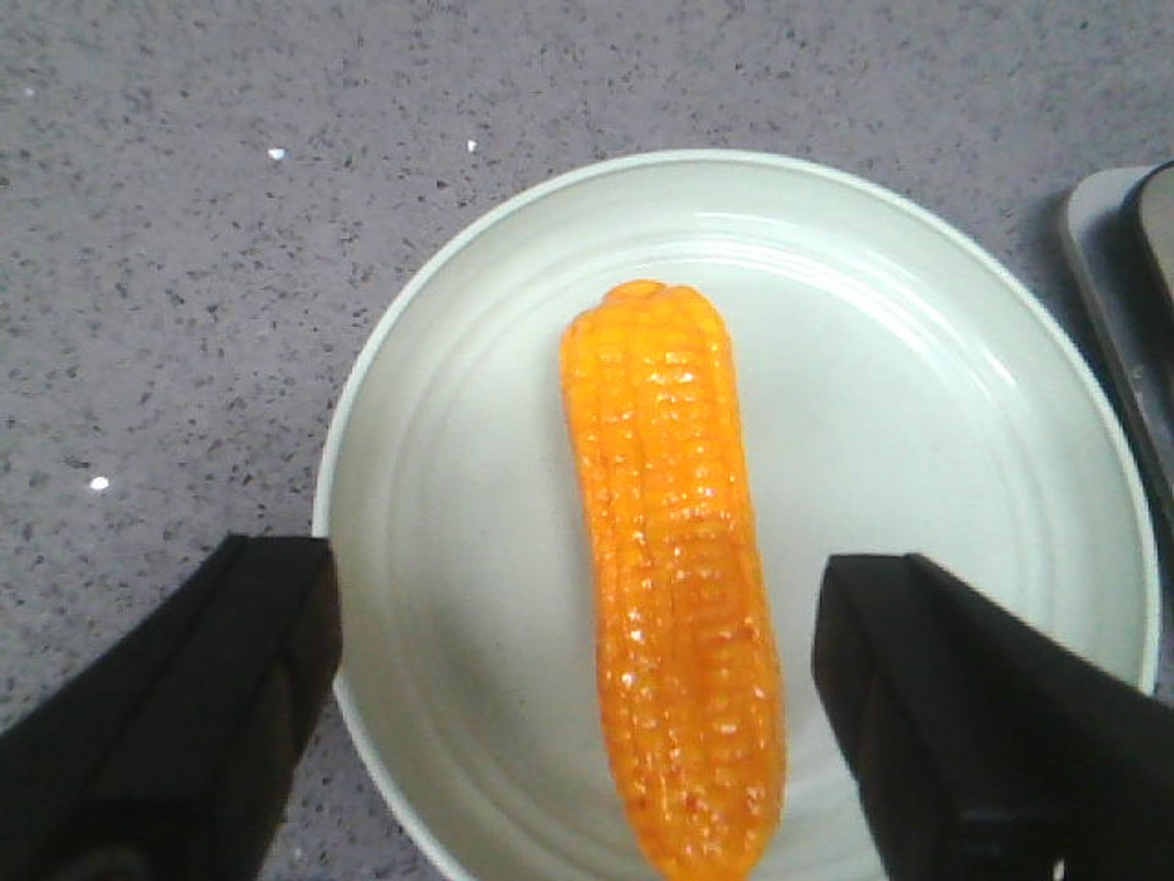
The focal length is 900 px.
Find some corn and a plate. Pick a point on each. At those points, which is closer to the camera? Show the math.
Corn: at (686, 661), depth ≈ 18.9 cm
Plate: at (923, 413), depth ≈ 24.4 cm
Depths: 18.9 < 24.4
Answer: corn
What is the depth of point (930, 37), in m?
0.300
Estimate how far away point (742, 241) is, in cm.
25.1
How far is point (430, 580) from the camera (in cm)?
22.0
